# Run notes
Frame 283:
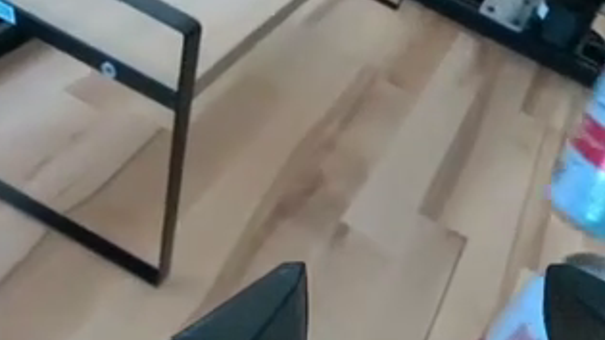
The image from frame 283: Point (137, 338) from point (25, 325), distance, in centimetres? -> approximately 5.7 cm
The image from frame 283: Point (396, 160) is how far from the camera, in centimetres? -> approximately 49.1 cm
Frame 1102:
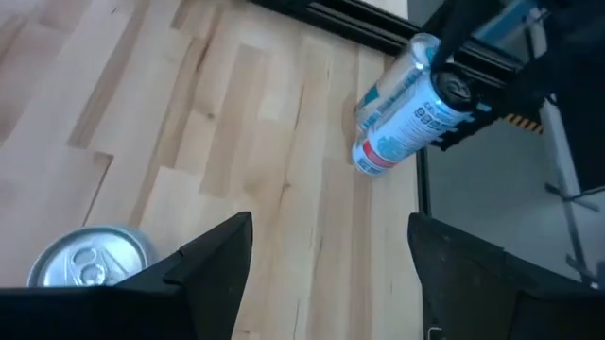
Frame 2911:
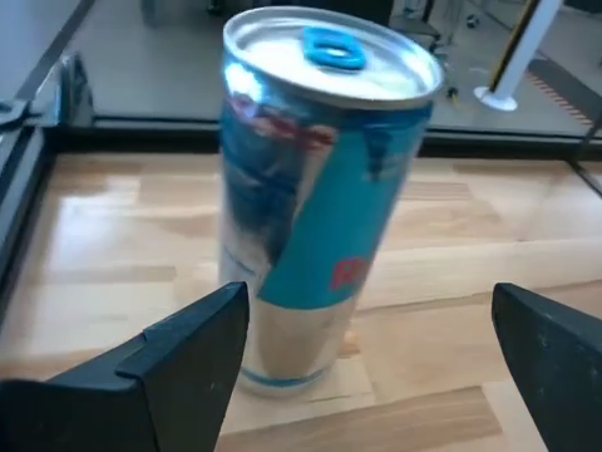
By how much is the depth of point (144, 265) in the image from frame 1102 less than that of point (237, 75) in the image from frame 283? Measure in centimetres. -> 34.3 cm
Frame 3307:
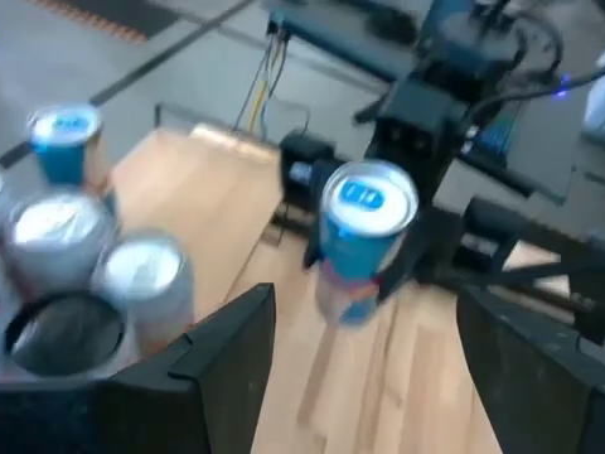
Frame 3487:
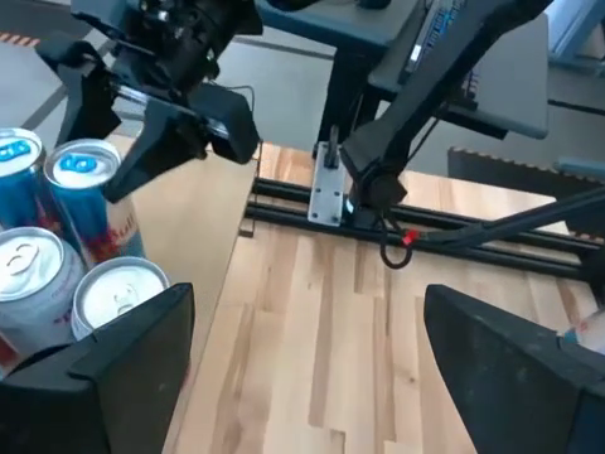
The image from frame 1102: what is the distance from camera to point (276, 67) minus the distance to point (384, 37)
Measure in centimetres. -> approximately -7.9 cm
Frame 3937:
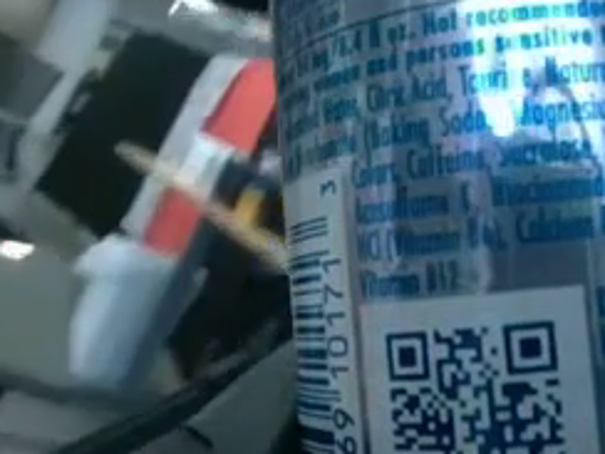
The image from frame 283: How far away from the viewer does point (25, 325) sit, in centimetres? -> approximately 34.3 cm
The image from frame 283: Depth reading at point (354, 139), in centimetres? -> approximately 49.7 cm
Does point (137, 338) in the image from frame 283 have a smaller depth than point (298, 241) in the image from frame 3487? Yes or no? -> yes
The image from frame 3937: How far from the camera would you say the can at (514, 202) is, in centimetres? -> approximately 6.5 cm
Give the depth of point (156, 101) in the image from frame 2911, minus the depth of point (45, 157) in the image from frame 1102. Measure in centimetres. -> 165.6 cm
